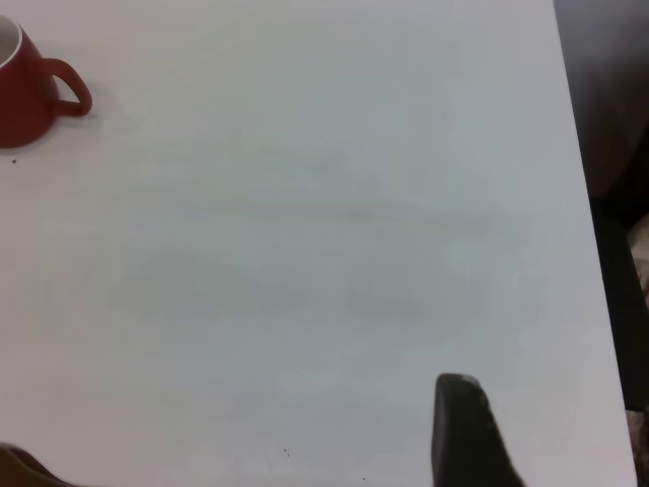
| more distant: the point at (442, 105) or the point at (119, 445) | The point at (442, 105). |
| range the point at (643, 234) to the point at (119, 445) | 67.9 cm. |
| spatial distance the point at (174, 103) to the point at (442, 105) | 25.7 cm. |
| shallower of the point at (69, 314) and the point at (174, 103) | The point at (69, 314). |
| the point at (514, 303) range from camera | 50.9 cm. |
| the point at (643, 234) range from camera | 79.8 cm. |
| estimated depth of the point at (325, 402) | 46.6 cm. |
